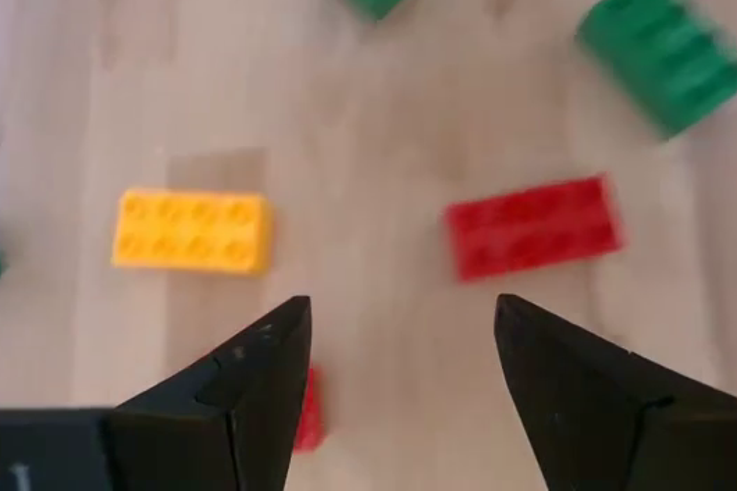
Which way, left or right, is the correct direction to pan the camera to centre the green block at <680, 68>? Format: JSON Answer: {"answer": "right"}
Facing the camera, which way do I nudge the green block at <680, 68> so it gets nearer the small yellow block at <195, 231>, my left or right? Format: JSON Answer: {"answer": "right"}
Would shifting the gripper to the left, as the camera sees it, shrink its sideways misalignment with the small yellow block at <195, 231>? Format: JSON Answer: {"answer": "yes"}
